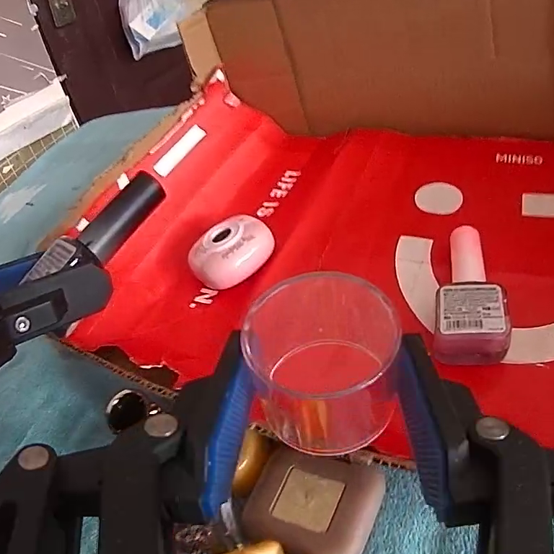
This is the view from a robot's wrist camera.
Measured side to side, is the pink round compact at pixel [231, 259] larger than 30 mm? yes
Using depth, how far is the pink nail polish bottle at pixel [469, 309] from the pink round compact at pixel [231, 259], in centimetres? approx. 13.3 cm
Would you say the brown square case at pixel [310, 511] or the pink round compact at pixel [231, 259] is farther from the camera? the pink round compact
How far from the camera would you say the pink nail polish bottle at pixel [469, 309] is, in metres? approx. 0.188 m
